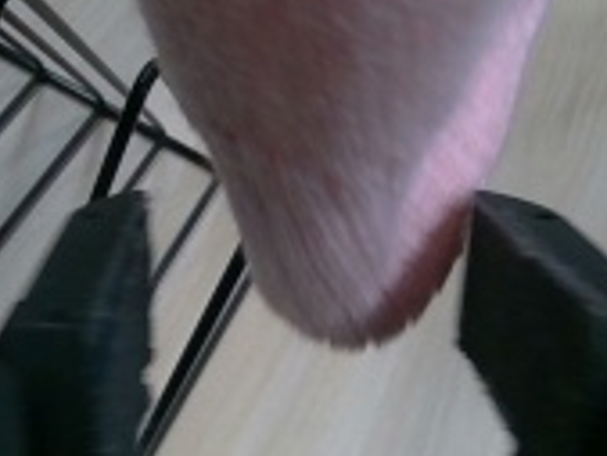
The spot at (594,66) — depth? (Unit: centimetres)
The camera is 43.4 centimetres from the spot at (594,66).
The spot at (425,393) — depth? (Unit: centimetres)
The camera is 32.4 centimetres from the spot at (425,393).
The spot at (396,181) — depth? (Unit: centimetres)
The camera is 9.7 centimetres from the spot at (396,181).
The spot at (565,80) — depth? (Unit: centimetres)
The camera is 42.3 centimetres from the spot at (565,80).
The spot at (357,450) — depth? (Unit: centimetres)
The camera is 30.5 centimetres from the spot at (357,450).
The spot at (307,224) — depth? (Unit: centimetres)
The camera is 9.8 centimetres from the spot at (307,224).
